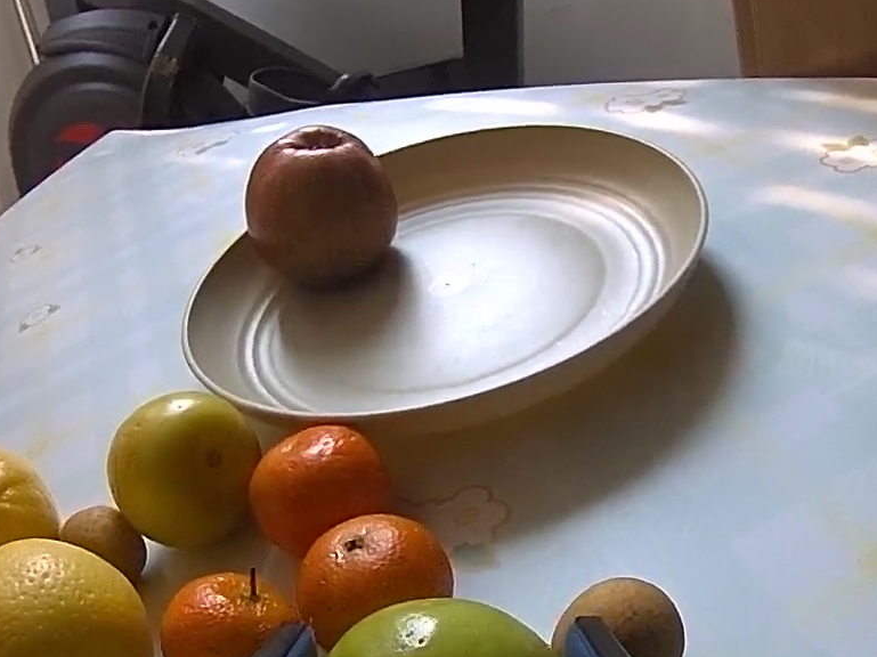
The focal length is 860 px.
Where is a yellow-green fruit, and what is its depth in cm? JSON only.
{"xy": [185, 452], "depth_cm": 23.4}
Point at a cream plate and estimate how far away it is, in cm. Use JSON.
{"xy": [546, 245], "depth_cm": 32.3}
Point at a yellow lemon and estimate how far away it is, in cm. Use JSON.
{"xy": [39, 616], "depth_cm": 18.2}
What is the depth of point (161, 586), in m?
0.248
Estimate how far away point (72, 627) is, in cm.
18.3
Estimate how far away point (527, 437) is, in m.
0.255
